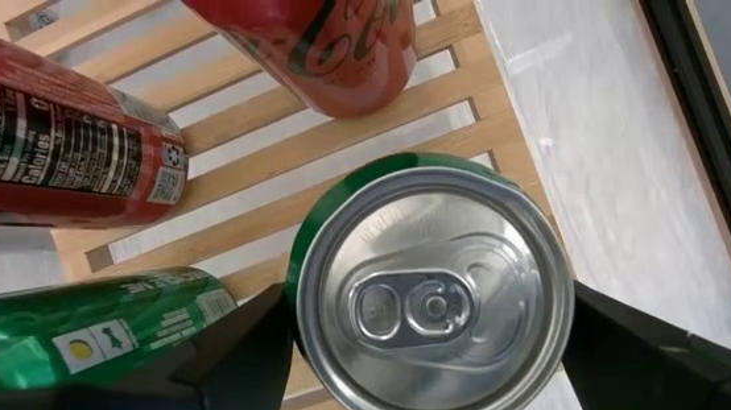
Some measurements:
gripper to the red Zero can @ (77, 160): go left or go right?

left

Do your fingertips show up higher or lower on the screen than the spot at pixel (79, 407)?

higher

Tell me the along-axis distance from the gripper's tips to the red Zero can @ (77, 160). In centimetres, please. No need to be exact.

5

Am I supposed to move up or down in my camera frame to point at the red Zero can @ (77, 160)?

up

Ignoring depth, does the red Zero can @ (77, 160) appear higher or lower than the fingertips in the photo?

higher

